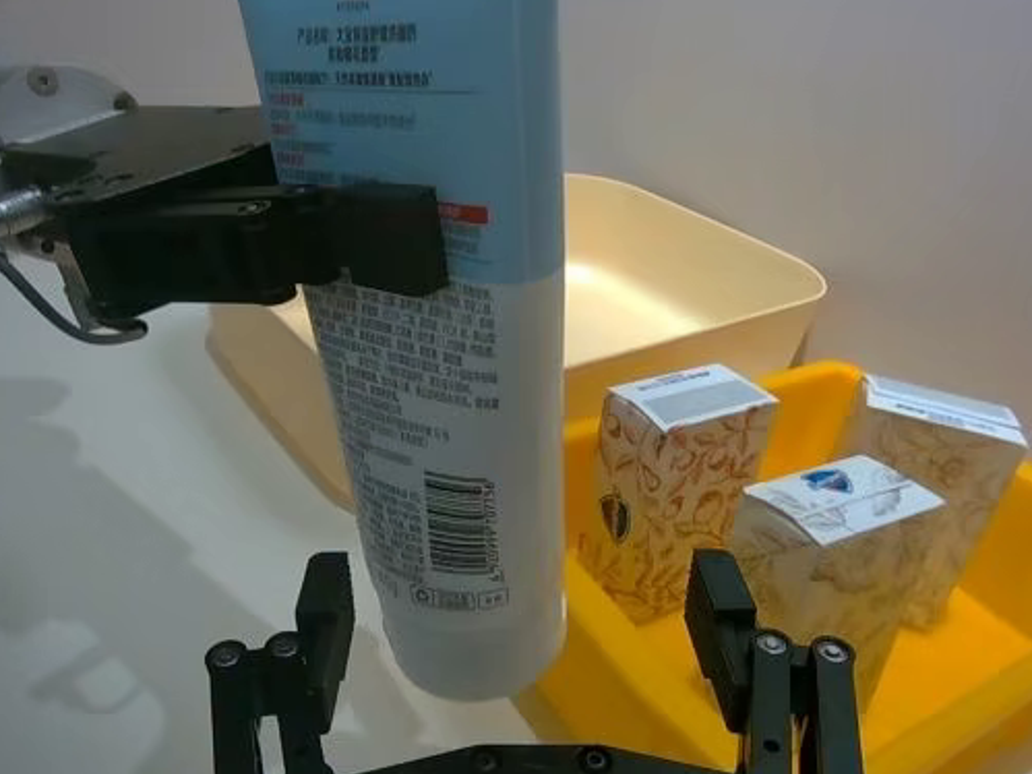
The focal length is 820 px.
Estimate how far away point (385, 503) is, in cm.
17.3
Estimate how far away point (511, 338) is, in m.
0.144
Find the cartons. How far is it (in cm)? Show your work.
Position in the image: (687, 481)
Endpoints: (651, 622), (695, 369)
Apparent size = √((695 − 651)² + (622 − 369)²) = 257 px
Physical size ≈ 10.7 cm
Distance = focal length × physical size / apparent size = 820 × 10.7 / 257 = 34.1 cm
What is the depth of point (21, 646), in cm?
30.8
